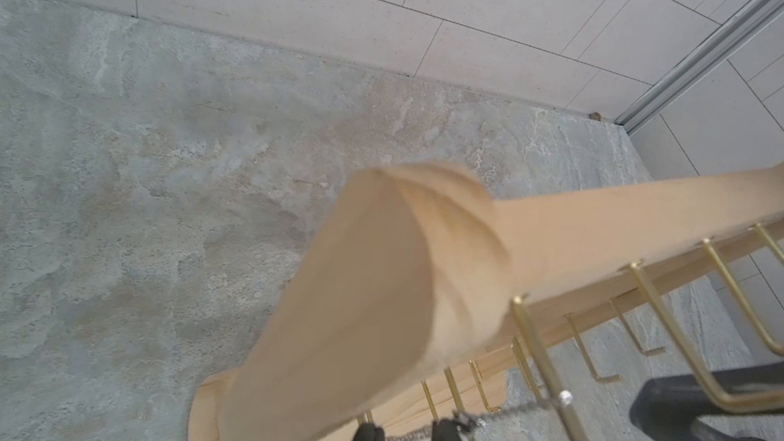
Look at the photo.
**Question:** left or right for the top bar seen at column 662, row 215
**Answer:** right

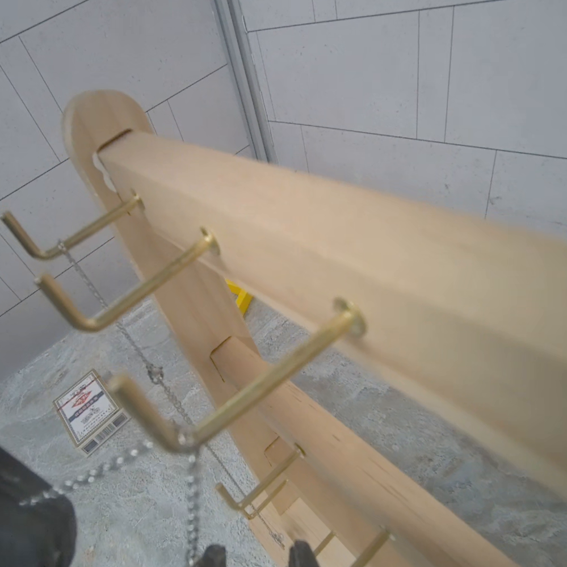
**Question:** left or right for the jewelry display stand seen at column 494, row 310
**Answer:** right

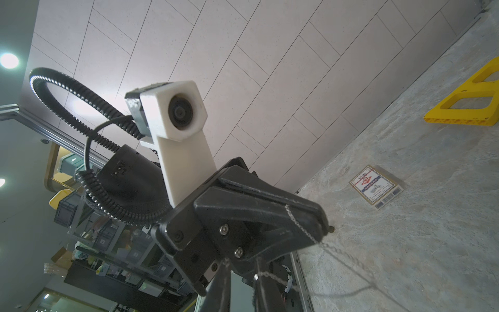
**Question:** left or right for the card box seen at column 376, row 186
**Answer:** right

